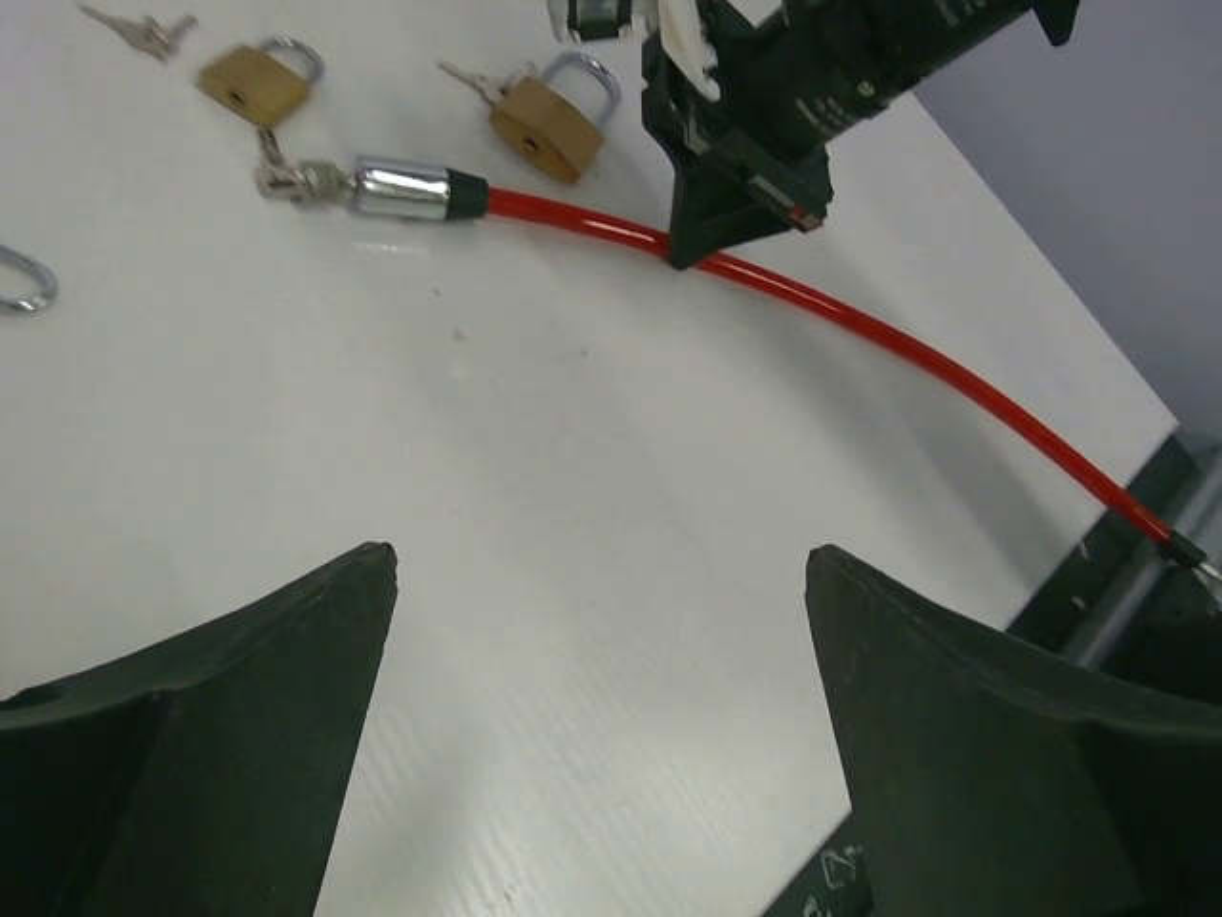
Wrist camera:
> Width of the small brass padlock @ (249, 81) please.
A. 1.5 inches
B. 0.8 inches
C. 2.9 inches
A.
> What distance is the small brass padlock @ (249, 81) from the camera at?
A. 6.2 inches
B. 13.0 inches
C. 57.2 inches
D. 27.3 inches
B.
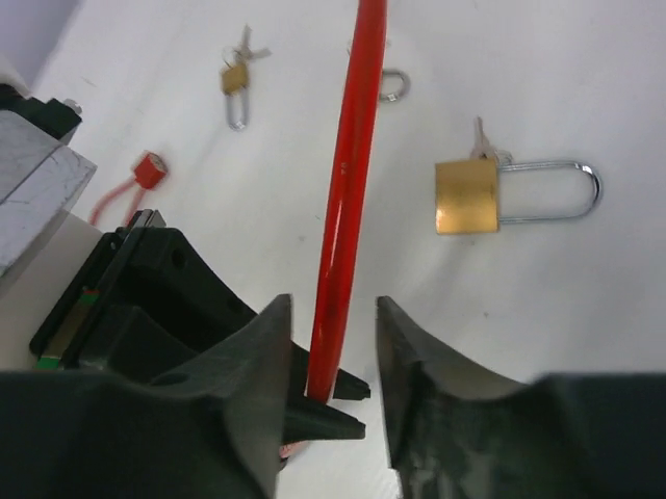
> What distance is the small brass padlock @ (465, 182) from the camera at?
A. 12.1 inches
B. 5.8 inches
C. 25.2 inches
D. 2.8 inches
A.
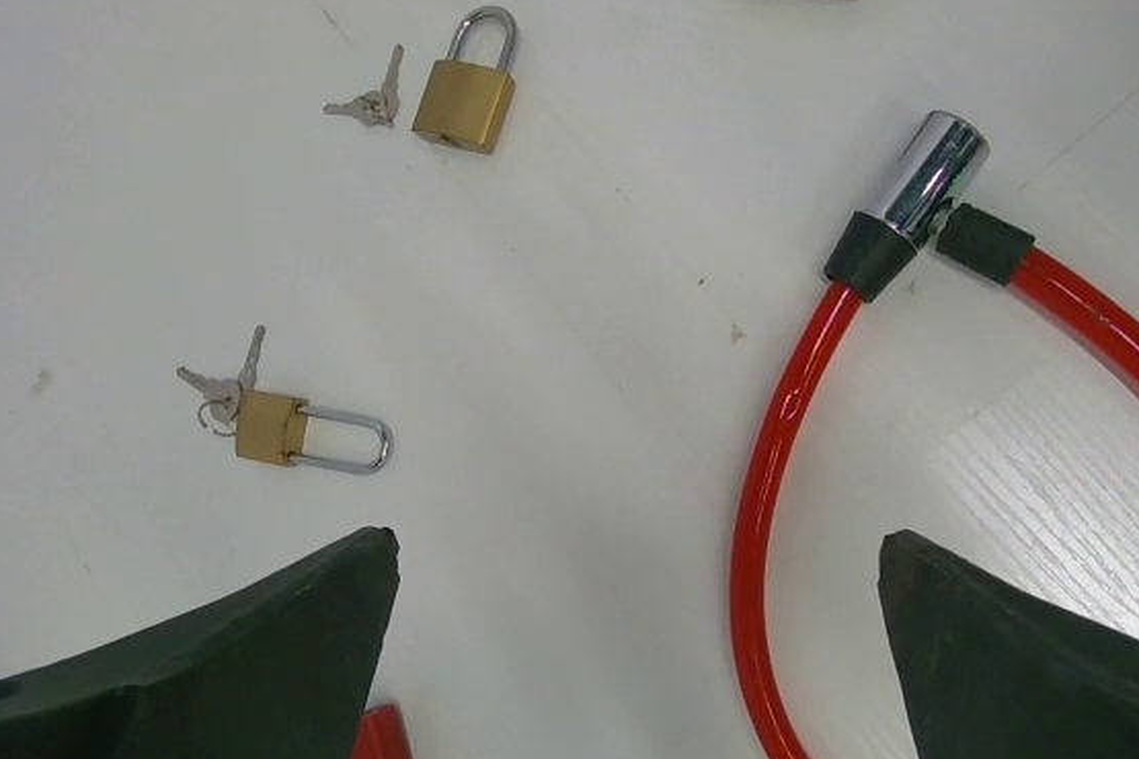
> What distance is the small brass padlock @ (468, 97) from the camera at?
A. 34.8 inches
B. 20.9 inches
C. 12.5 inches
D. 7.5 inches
C.
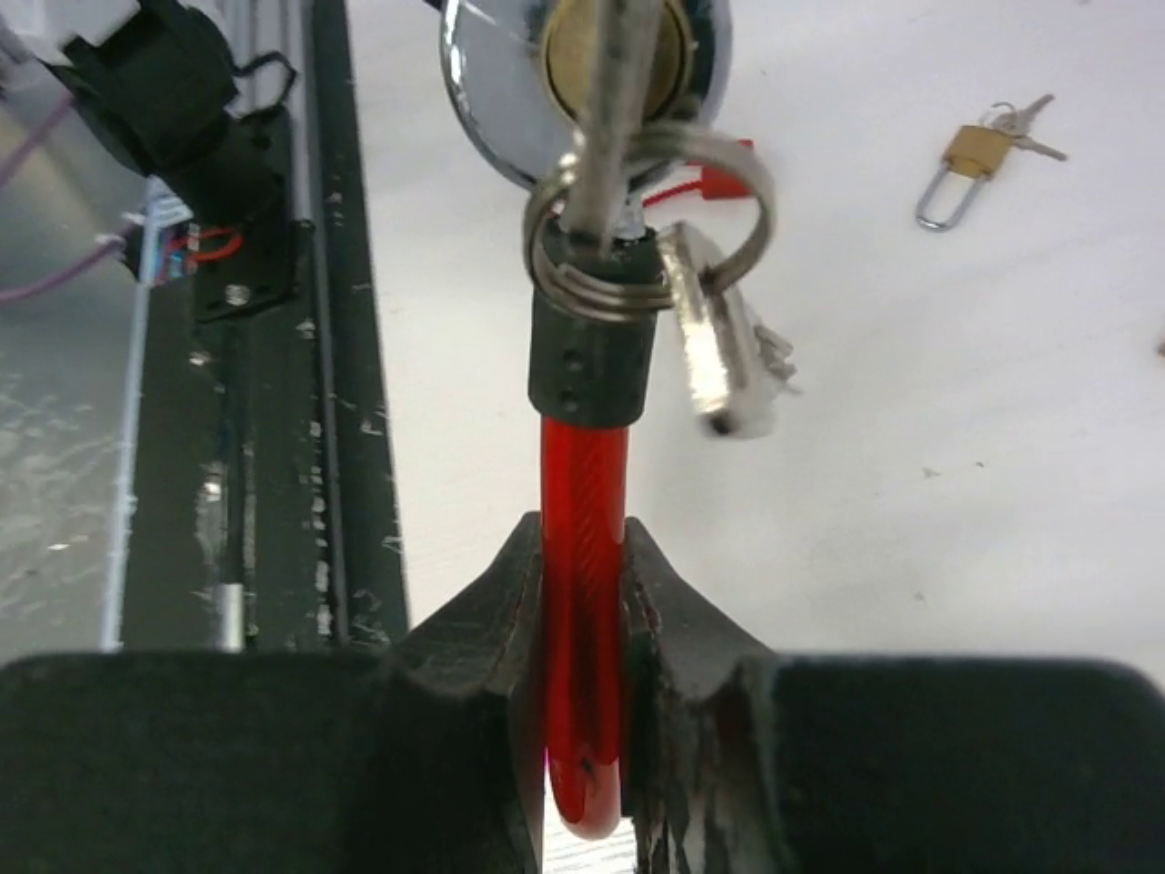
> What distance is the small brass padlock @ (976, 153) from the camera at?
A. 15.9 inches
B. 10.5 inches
A.
